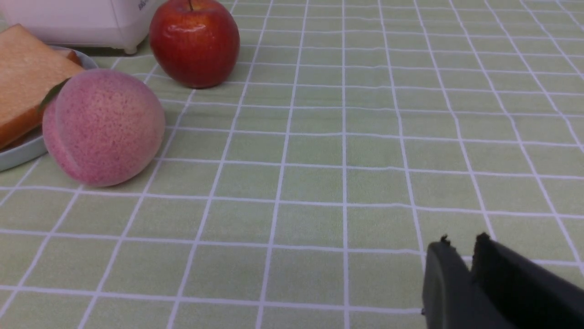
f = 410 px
### Estimate the distance from the camera to the surface at (475, 39).
47.7 cm

### How far is the surface at (103, 136) located from the surface at (62, 146)?
2.9 cm

### In this image, which is closer: the surface at (103, 136) or the surface at (521, 268)?
the surface at (521, 268)

### Find the distance between the surface at (36, 187) and the camera.
30.3 cm

### Can you estimate how far the surface at (332, 157) is from the surface at (36, 187)?
22.0 cm

### how far away is the surface at (62, 146) from the camera in this shot
26.7 cm

### For this image, determine the depth of the surface at (294, 234).
27.1 cm

